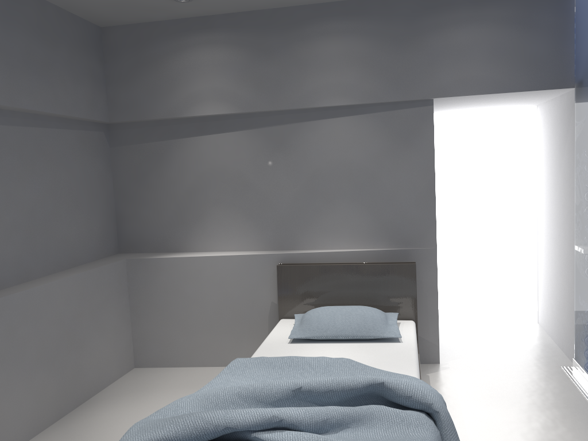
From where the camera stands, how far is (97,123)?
13.6ft

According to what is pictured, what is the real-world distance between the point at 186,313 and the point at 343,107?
2023 millimetres

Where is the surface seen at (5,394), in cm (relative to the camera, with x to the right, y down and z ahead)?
(-164, 99, 290)

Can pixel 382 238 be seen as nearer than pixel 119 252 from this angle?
Yes

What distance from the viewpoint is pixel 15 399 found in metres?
2.97

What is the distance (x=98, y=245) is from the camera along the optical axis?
4.09 metres

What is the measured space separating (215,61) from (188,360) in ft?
7.79

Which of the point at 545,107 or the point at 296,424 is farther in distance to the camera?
the point at 545,107

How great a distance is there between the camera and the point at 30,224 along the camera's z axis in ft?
11.0

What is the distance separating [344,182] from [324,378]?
1.92 metres

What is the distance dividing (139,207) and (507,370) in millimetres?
3161

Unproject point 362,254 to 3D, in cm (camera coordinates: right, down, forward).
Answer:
(52, 26, 388)

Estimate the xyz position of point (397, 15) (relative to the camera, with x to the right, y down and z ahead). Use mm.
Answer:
(747, -1476, 3671)

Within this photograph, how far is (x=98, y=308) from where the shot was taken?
3.72 m

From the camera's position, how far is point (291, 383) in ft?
7.53

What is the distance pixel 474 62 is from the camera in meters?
3.61

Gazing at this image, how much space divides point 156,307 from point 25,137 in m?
1.59

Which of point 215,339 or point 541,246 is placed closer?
point 215,339

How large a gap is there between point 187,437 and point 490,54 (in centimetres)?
315

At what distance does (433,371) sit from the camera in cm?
377

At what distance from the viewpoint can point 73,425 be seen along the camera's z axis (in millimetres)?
3216

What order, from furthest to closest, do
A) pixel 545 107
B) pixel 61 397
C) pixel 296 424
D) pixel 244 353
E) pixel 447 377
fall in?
1. pixel 545 107
2. pixel 244 353
3. pixel 447 377
4. pixel 61 397
5. pixel 296 424

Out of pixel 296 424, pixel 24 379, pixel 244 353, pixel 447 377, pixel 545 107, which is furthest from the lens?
pixel 545 107
